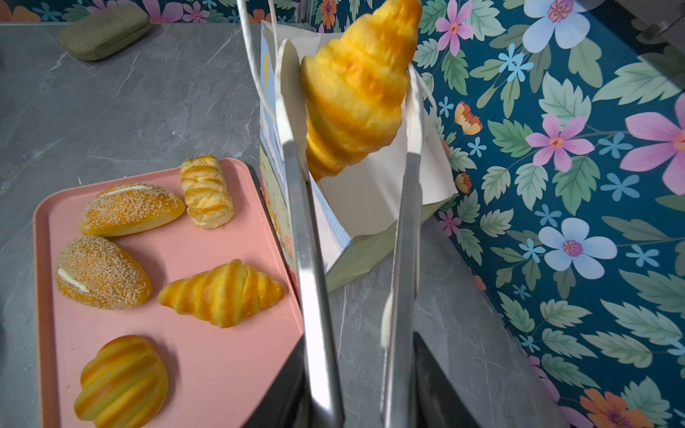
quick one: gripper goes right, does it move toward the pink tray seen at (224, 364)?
nope
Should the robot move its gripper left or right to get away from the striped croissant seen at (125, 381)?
right
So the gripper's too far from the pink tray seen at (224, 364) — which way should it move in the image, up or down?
down
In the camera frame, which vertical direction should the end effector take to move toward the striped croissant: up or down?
down
